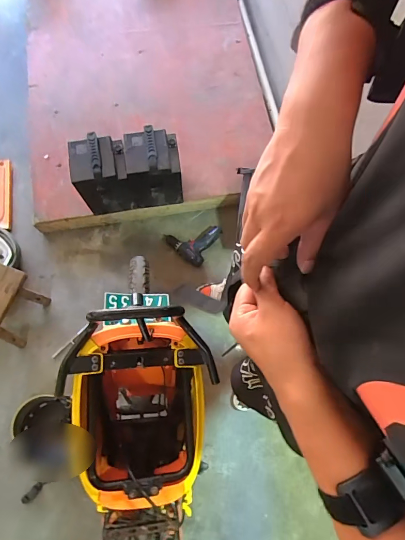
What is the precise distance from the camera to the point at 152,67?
5.243 ft

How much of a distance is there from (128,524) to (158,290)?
2.556ft

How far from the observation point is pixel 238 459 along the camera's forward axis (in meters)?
1.208

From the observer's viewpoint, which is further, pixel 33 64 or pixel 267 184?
pixel 33 64

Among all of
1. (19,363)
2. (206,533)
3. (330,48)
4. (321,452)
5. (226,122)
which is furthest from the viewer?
(226,122)

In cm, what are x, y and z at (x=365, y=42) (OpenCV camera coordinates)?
(11.7, -16.3, 24.1)

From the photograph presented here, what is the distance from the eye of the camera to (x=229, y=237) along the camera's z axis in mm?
1417

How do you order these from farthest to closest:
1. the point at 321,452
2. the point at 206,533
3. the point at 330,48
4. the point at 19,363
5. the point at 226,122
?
the point at 226,122 → the point at 19,363 → the point at 206,533 → the point at 321,452 → the point at 330,48

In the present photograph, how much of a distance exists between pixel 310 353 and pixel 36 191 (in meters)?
1.338

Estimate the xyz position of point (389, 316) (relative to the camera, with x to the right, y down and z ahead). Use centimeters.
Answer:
(11.5, 2.9, 20.9)

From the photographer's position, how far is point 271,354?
0.963ft

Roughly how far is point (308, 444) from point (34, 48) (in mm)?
2009

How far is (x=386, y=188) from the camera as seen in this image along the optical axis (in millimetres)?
207

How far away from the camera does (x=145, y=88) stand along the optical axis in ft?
5.080

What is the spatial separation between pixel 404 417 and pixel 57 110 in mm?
1647

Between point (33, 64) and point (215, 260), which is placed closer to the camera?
point (215, 260)

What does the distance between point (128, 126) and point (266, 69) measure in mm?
723

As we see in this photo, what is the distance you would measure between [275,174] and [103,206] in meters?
1.121

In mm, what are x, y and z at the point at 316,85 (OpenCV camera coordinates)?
(82, -132, 242)

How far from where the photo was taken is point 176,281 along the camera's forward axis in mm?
1402

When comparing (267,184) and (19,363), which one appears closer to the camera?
(267,184)

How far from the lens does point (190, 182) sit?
4.520 feet

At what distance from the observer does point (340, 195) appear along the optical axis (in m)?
0.266
